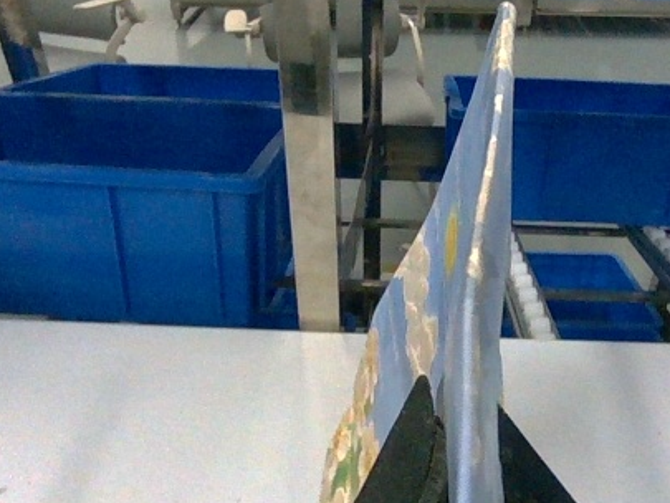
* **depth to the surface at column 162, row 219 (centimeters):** 63.9
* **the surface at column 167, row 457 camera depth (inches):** 20.0
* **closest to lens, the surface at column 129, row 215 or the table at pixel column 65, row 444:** table at pixel column 65, row 444
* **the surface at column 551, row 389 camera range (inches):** 21.1
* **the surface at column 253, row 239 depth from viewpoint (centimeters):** 65.9
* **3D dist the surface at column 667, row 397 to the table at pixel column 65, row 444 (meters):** 0.472
